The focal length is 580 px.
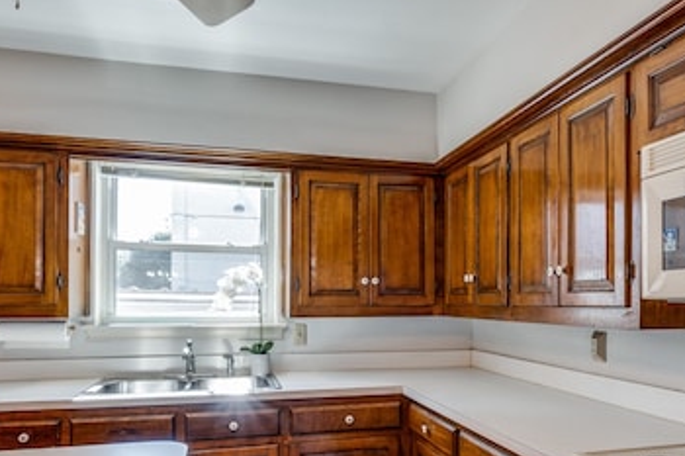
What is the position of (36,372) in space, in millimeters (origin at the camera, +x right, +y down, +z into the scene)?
(-1532, 743, 2956)

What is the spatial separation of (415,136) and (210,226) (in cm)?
133

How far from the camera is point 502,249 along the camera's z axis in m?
2.39

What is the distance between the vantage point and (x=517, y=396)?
228cm

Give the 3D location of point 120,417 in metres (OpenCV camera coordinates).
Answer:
(-0.94, 0.81, 2.44)

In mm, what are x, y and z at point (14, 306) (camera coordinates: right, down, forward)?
(-1504, 377, 2761)

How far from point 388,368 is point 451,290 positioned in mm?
645

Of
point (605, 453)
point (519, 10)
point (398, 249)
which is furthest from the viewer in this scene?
point (398, 249)

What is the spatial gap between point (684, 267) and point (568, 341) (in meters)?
1.15

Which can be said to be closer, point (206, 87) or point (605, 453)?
point (605, 453)

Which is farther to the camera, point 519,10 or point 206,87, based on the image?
point 206,87

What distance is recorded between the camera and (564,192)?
1.95 metres

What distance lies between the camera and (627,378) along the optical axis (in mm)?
2018

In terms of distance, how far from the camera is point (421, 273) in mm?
3148

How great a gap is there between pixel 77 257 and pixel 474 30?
222 centimetres

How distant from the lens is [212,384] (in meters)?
2.94

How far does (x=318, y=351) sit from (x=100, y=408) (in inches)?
47.3

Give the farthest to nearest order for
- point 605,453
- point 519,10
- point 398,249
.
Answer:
point 398,249 > point 519,10 > point 605,453

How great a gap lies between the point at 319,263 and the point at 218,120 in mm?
993

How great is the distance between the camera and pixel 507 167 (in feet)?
7.86

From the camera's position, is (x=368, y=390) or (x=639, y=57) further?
(x=368, y=390)

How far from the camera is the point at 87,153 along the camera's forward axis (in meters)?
2.93

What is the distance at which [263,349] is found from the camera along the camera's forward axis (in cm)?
306
